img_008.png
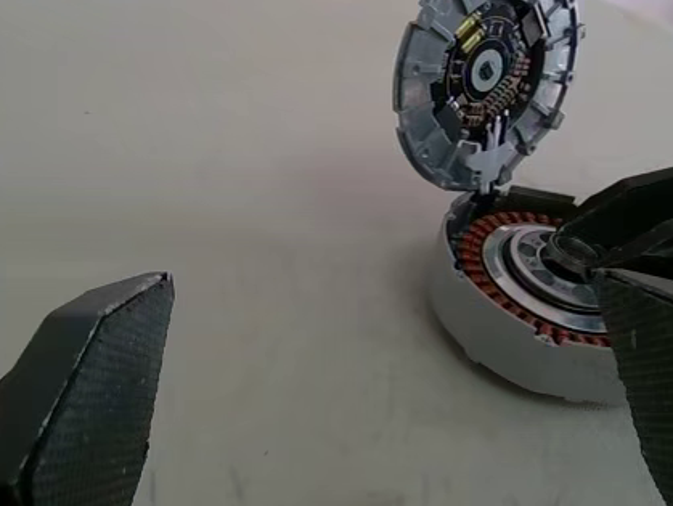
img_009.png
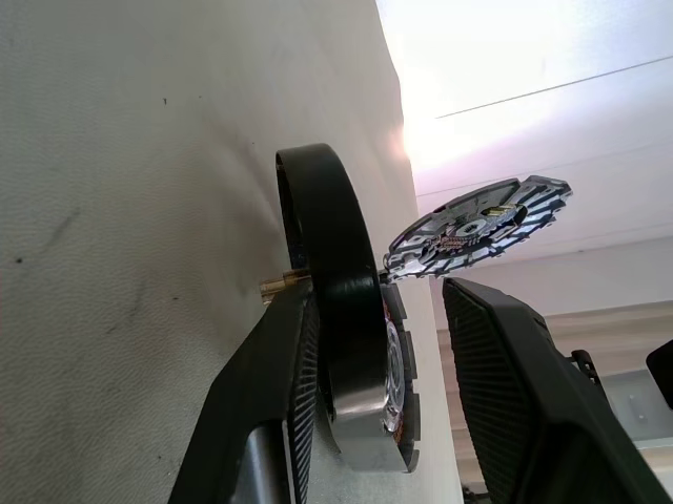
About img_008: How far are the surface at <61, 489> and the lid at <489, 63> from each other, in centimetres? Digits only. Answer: 20.2
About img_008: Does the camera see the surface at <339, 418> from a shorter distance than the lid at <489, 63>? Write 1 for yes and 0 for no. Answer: 1
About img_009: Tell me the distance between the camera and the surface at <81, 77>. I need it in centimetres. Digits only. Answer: 8.5
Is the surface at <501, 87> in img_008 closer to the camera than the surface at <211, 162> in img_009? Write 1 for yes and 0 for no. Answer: 0
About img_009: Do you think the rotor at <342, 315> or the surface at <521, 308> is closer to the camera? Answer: surface at <521, 308>
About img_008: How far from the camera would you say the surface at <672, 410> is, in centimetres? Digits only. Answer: 8.4
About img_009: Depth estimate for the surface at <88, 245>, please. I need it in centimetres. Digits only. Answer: 8.0
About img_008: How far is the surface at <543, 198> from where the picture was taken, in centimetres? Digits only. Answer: 25.0
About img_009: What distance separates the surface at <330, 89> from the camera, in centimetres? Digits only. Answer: 28.6
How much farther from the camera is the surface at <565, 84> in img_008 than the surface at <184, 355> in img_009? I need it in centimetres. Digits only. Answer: 14.8
